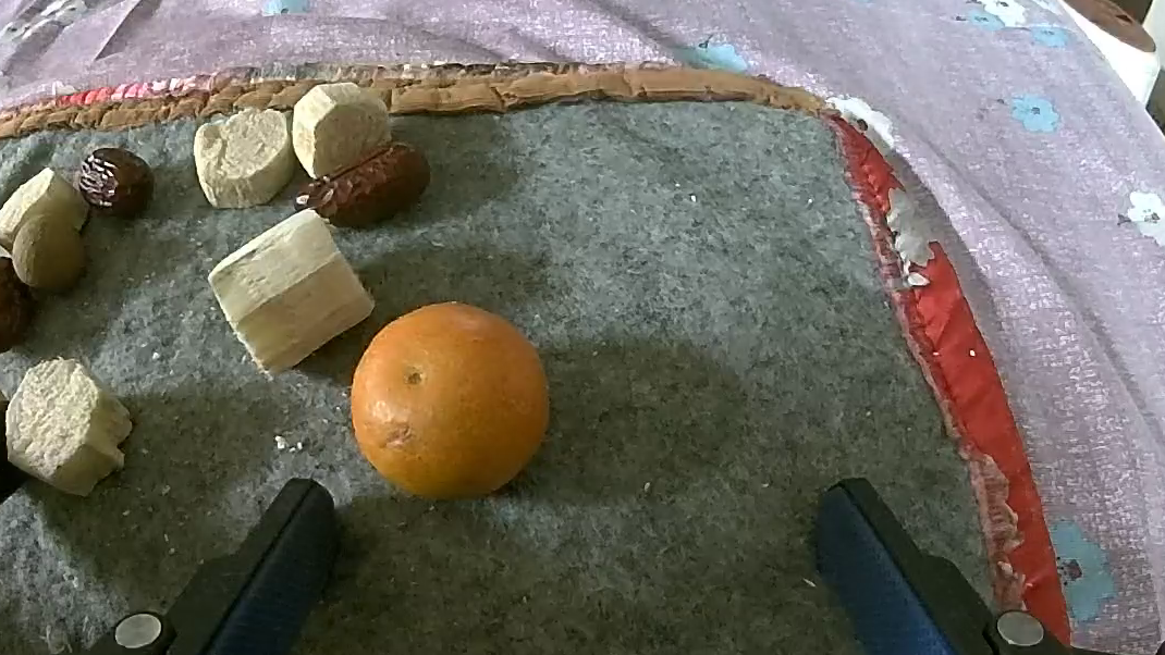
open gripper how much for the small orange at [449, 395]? 3.2 cm
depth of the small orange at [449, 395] 10.1 cm
